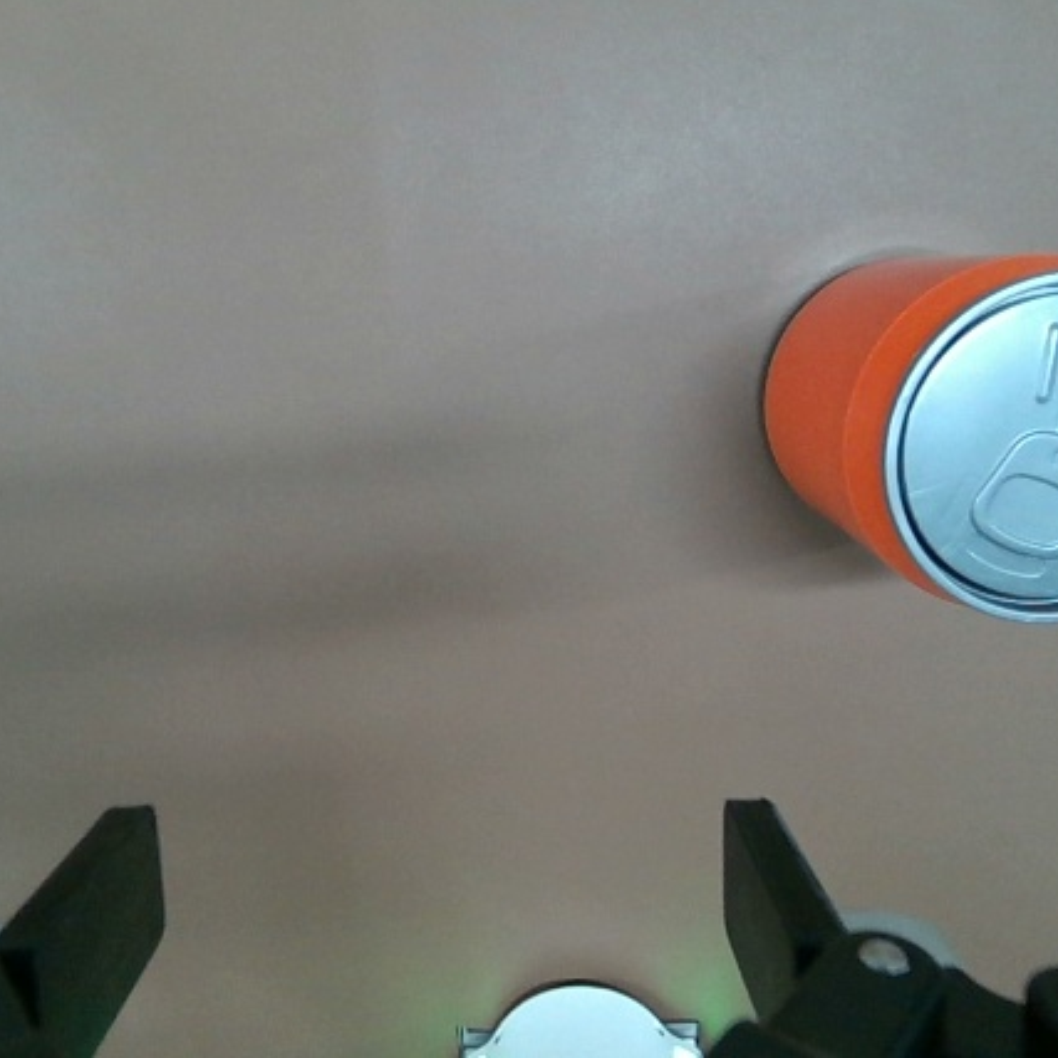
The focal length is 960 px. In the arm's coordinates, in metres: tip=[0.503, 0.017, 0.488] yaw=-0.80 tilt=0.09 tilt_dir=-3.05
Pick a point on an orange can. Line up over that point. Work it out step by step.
Orange can: at (1022, 427)
Spot straight below the gripper: (524, 420)
Error right in the picture: about 0.233 m
Error up in the picture: about 0.023 m
Picture right, in the arm's axes = (cos(yaw), sin(yaw)) = (cos(-0.80), sin(-0.80)) = (0.697, -0.717)
Picture up, in the arm's axes = (-sin(yaw), cos(yaw)) = (0.717, 0.697)
Move = error right * picture right + error up * picture up = 0.233 * (0.697, -0.717) + 0.023 * (0.717, 0.697) = (0.179, -0.151) m
Goal = tip + move = (0.503, 0.017) + (0.179, -0.151) = (0.682, -0.134) m
Distance to move = sqrt(0.179^2 + (-0.151)^2) = 0.234 m
Lined up before the move (within 0.02 m)? 0.234 >= 0.02, so no
